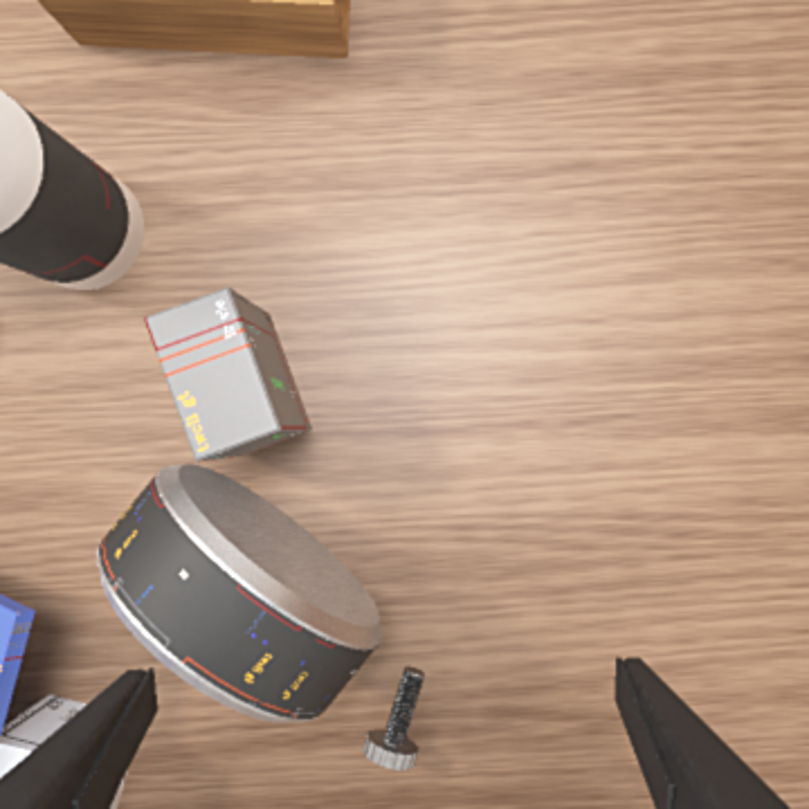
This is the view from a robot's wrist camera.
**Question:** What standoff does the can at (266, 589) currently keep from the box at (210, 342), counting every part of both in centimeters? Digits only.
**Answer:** 0.6

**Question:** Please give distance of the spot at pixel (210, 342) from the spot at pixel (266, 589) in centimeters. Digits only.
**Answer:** 7.4

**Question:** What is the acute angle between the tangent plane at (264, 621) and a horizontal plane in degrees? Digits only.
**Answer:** 16

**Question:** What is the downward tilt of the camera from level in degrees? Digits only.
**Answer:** 87

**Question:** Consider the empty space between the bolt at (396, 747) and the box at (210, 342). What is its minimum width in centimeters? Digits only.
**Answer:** 8.9

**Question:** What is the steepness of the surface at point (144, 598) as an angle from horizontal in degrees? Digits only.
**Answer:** 22

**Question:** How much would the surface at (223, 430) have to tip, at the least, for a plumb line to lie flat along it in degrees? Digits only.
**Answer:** 90

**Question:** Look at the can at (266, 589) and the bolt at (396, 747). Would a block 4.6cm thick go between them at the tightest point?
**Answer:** no

